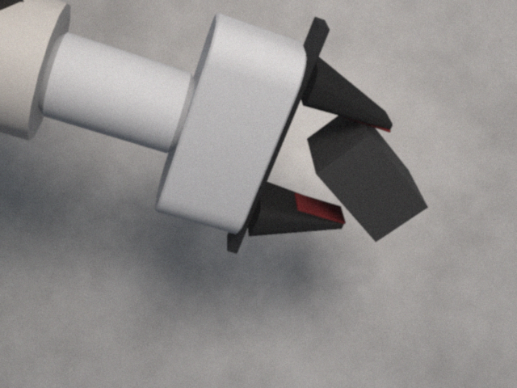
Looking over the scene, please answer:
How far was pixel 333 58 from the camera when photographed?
61.9 centimetres

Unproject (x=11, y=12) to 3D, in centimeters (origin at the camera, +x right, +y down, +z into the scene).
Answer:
(-10.6, -7.8, 29.2)

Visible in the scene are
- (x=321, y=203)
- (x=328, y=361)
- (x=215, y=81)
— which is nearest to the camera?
(x=215, y=81)

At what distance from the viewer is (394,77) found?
2.027ft

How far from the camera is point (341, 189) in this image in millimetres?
337

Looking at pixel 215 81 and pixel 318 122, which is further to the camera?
pixel 318 122

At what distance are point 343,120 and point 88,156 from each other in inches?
12.83

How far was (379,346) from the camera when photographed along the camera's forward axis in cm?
60.3

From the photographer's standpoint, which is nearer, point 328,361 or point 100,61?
point 100,61

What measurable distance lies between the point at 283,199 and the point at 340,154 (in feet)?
0.154

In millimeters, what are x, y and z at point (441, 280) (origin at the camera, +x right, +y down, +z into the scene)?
(163, 77, 606)

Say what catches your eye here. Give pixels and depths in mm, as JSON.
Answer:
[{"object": "block", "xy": [365, 175], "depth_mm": 334}]

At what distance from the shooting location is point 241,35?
12.04 inches

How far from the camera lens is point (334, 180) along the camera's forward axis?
0.334 m

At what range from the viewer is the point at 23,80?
0.291 m

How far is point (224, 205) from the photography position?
0.336m

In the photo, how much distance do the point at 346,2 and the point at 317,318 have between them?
0.939ft

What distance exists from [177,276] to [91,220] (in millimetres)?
92
